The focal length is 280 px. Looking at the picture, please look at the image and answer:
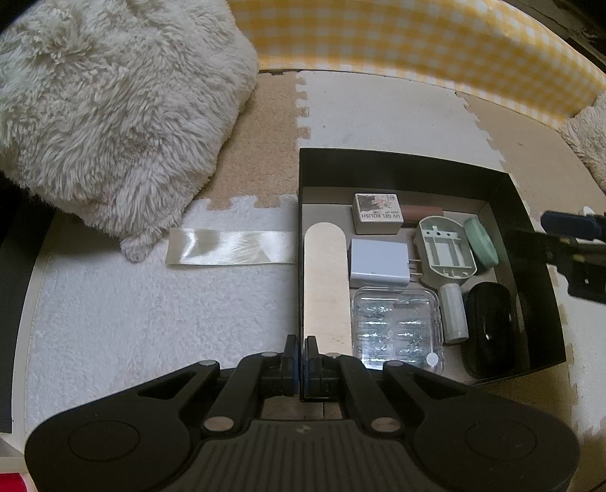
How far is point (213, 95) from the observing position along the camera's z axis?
0.712 feet

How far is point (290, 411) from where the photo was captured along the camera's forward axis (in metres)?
0.185

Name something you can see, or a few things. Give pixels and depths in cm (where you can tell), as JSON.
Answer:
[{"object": "black box", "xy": [379, 163], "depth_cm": 20.9}, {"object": "satin ribbon", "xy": [231, 248], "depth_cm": 23.5}, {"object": "nail file", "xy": [326, 284], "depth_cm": 20.9}, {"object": "grey plastic shell", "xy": [445, 248], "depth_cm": 22.2}, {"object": "black mouse", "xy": [491, 329], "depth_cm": 18.2}, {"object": "clear case", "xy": [396, 326]}]

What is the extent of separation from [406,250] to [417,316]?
0.053 metres

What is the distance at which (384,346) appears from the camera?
201 millimetres

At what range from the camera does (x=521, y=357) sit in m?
0.183

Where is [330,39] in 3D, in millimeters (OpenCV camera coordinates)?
(46, -371, 326)

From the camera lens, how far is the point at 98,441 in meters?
0.045

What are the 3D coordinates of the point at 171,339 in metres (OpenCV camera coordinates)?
(-0.104, 0.051, 0.204)

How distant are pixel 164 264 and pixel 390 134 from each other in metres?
0.297

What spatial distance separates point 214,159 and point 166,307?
0.143m

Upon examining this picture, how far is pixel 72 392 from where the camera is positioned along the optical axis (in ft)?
0.578

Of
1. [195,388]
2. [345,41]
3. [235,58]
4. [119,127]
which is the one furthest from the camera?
[345,41]

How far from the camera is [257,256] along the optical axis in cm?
23.4

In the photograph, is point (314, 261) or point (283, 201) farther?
point (283, 201)

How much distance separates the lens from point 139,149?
181mm

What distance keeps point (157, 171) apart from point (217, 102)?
0.300 ft

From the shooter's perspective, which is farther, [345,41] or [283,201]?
[345,41]
